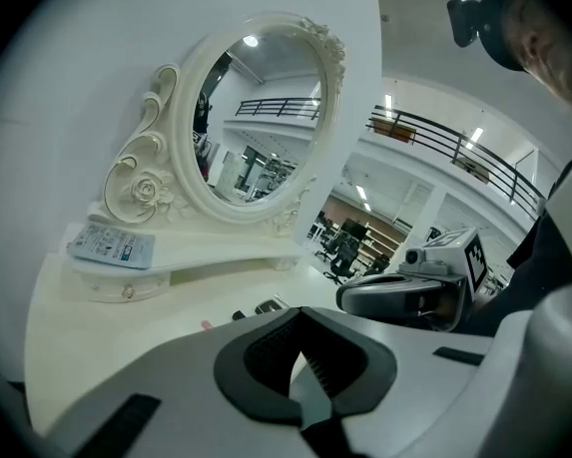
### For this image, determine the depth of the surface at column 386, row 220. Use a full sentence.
The distance from the camera to the surface at column 386, row 220 is 4.29 meters.

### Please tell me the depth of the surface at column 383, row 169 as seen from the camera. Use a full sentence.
The z-distance from the camera to the surface at column 383, row 169 is 2.60 meters.

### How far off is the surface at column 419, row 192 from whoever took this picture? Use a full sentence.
The surface at column 419, row 192 sits 2.57 meters from the camera.

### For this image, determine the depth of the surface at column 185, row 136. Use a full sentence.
From the viewpoint of this photo, the surface at column 185, row 136 is 0.25 meters away.

